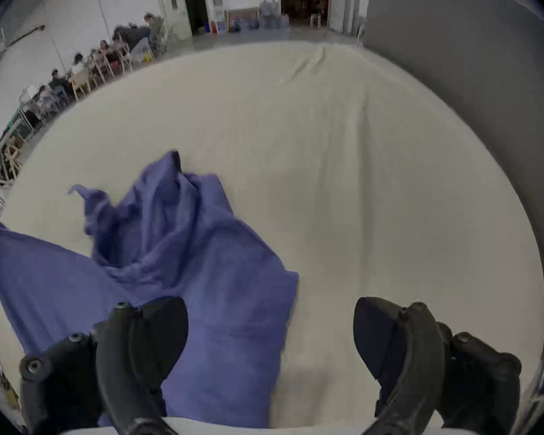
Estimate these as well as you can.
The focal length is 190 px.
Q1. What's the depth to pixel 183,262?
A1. 17.5 cm

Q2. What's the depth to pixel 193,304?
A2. 15.4 cm

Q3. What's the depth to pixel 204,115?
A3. 30.5 cm

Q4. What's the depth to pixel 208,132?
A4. 27.6 cm

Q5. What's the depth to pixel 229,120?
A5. 29.1 cm

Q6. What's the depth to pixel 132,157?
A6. 26.3 cm

